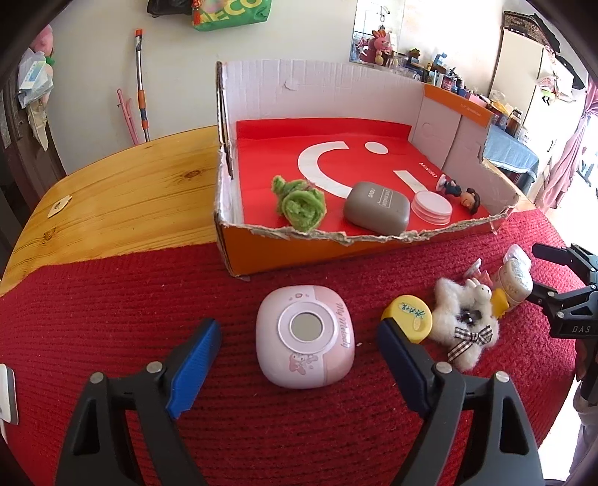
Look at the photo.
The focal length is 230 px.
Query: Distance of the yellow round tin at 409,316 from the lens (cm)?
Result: approximately 11.5 centimetres
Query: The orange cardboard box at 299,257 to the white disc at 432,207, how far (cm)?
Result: approximately 13.4 centimetres
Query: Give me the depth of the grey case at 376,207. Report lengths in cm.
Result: approximately 15.0 centimetres
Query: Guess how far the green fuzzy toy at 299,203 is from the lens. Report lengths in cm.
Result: approximately 13.6 centimetres
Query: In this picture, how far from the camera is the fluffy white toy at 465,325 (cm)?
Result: approximately 11.1 centimetres
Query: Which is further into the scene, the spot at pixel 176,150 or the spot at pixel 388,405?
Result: the spot at pixel 176,150
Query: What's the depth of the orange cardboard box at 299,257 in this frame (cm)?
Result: approximately 12.5 centimetres
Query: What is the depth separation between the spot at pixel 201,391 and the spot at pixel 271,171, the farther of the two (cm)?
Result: approximately 11.9 centimetres
